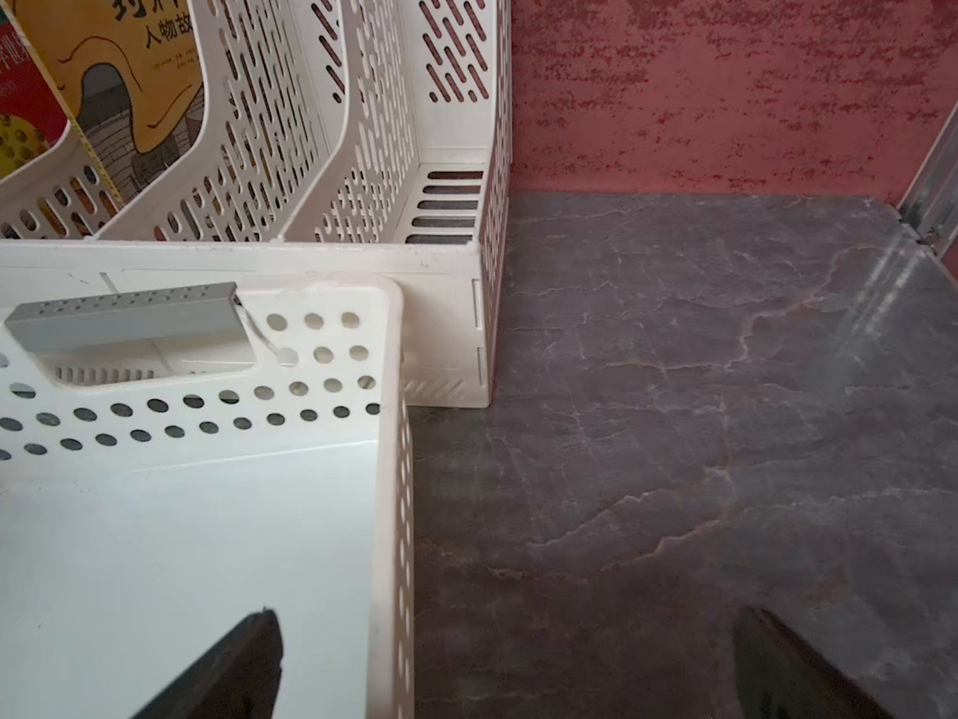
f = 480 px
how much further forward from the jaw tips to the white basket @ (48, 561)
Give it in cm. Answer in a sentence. The axial distance from the jaws to the white basket @ (48, 561) is 7.9 centimetres.
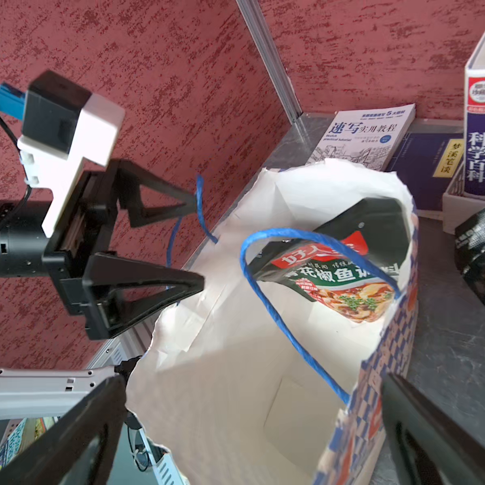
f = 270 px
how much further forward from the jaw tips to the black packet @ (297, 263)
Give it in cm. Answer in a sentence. The axial distance from the jaws to the black packet @ (297, 263) is 23.2 centimetres.
